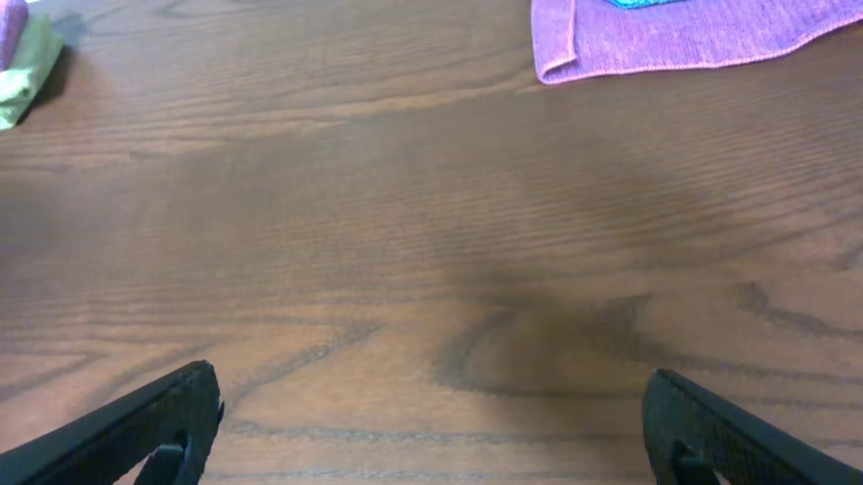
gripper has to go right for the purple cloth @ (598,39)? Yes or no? yes
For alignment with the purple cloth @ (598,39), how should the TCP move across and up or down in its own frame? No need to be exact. Right by 0.13 metres and up by 0.07 metres.
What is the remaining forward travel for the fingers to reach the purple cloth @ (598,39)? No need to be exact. Approx. 0.31 metres.
